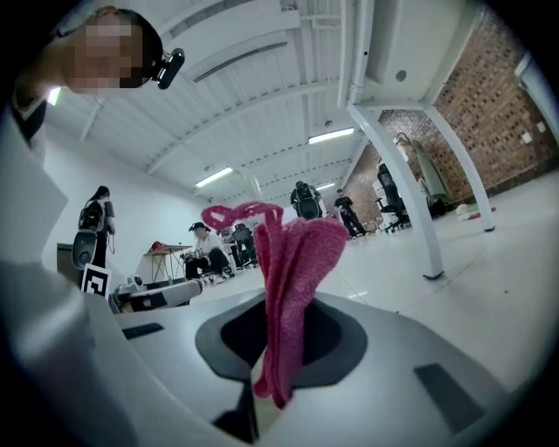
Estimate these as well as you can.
Of the spot at pixel (196, 216) and the spot at pixel (247, 258), which has the smaller depth?
spot at pixel (247, 258)
Please determine how far apart the spot at pixel (196, 216) and the spot at pixel (361, 200) are. (in meters) Leave out the unit.
6.08
Depth-wise, which is further back, the spot at pixel (361, 200) or the spot at pixel (355, 280)?
spot at pixel (361, 200)
the depth at the spot at pixel (293, 197) in meters? Leave out the unit.
2.47
How far away from the viewer does the spot at pixel (300, 176) sit in meters? Leave out the unit.
5.22
What's the camera's distance to the spot at pixel (343, 161) in meters? Leave out the unit.
4.71
Estimate how far the spot at pixel (247, 258) lies from the spot at pixel (343, 161) in the physical scene. (in meters) Leave out the unit.
4.97
What's the length of the vector from the spot at pixel (355, 280) to the spot at pixel (293, 197) in meters? Leave out the unit.
2.06
